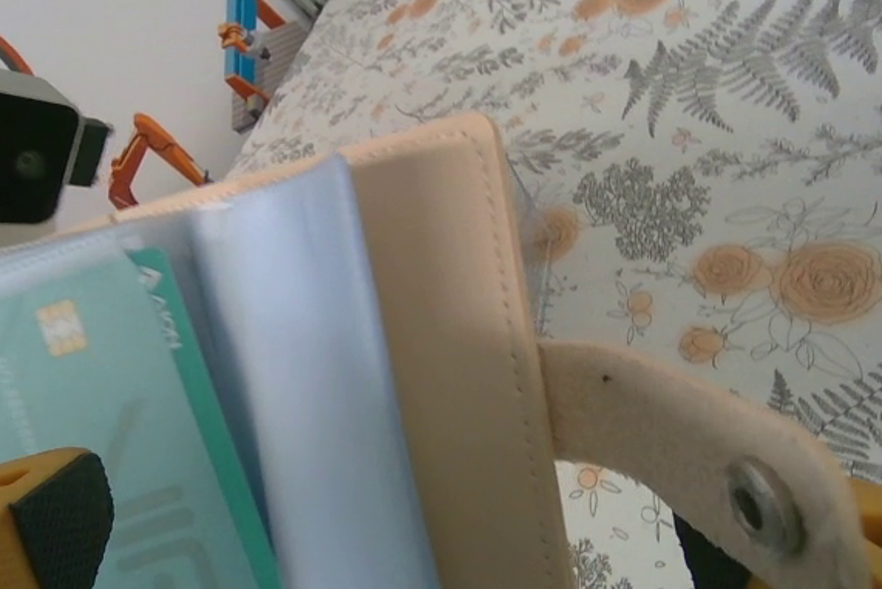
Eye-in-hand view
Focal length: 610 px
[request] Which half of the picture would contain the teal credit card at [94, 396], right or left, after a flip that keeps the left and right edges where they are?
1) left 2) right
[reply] 1)
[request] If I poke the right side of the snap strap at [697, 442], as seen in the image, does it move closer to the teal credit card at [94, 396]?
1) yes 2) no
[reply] 1)
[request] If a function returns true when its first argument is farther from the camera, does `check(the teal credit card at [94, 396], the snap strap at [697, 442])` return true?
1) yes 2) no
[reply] 1)
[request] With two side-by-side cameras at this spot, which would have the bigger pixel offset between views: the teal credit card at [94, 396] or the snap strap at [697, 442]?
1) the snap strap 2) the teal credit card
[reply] 1)
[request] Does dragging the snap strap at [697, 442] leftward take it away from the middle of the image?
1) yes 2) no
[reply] 2)
